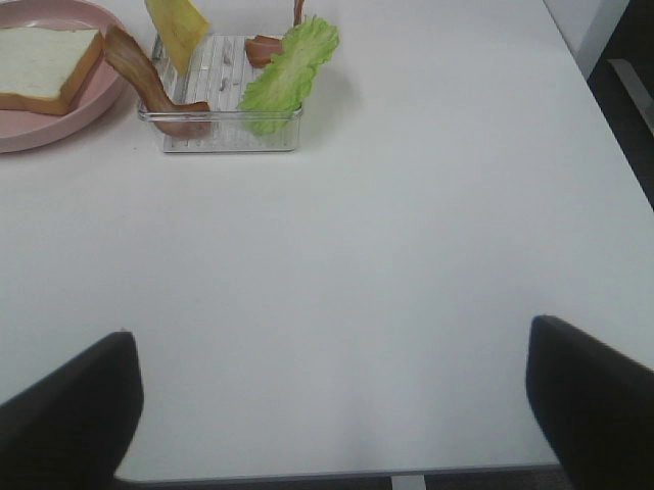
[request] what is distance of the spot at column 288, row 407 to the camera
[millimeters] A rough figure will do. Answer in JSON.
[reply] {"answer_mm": 320}
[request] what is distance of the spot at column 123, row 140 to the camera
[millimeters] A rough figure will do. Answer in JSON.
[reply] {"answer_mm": 451}
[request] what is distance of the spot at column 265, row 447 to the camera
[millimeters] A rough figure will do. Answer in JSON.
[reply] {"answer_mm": 308}
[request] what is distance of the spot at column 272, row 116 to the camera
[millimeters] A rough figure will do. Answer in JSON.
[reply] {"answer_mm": 405}
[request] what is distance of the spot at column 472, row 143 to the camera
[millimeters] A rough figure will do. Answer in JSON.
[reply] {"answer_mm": 454}
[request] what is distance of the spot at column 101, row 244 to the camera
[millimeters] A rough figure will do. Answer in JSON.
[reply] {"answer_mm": 389}
